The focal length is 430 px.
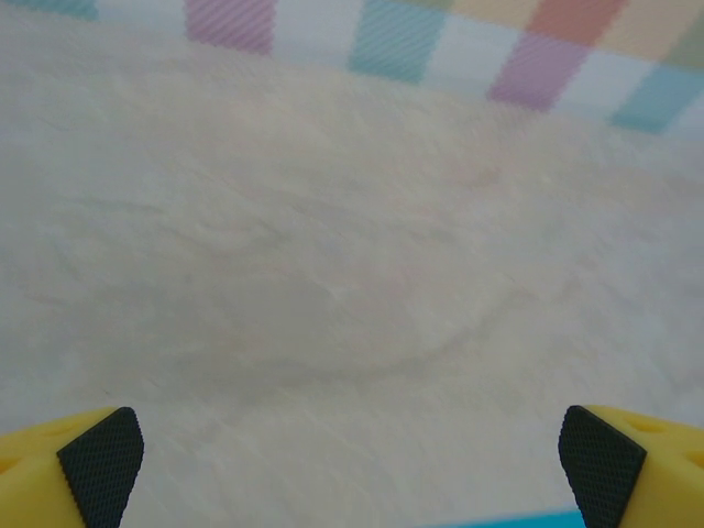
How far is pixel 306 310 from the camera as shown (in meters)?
0.311

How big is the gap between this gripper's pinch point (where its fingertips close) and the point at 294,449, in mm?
186

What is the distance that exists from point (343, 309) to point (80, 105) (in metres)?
0.285

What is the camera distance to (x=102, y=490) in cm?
7.9

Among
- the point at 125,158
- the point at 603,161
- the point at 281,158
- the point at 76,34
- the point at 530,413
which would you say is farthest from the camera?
the point at 603,161

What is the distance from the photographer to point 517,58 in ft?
1.577

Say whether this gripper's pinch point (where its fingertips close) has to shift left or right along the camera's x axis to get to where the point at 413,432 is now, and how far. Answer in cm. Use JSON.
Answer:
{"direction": "right", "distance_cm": 4.3}

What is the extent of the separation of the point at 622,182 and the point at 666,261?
4.25 inches

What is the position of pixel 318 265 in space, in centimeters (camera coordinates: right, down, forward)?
(-2.1, 0.0, 33.4)

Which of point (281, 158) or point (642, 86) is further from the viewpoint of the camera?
point (642, 86)

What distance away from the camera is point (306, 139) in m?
0.406

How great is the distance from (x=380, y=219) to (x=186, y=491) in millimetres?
244

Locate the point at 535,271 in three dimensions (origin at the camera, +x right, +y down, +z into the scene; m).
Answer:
(0.169, 0.005, 0.384)

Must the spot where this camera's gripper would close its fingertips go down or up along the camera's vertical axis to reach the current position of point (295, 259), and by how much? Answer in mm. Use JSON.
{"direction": "up", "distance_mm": 40}

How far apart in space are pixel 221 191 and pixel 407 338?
0.187m

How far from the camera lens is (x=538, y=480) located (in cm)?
28.4

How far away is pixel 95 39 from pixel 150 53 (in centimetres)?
5.2

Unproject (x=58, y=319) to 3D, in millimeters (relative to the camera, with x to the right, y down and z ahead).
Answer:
(-180, 34, 268)

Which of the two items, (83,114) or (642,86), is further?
(642,86)

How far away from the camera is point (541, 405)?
0.313 meters

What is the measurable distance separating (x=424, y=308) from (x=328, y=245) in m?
0.090

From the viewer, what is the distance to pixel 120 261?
298mm

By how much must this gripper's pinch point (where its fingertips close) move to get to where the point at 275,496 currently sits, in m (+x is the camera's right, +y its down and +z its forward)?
(-0.041, 0.096, 0.151)

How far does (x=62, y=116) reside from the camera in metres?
0.354

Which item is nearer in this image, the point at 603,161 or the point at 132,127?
the point at 132,127

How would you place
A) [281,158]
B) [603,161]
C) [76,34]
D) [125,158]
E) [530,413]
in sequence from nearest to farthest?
[530,413], [125,158], [281,158], [76,34], [603,161]

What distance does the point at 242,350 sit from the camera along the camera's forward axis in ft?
0.934
